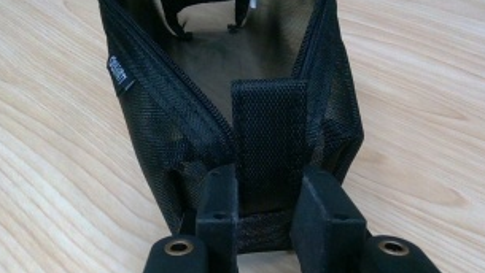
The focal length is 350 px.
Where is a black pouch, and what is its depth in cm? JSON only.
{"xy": [266, 105], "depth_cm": 8.3}
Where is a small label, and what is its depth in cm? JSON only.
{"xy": [123, 80], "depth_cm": 10.0}
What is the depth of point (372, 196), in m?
0.170
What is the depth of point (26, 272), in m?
0.149
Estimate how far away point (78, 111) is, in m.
0.216
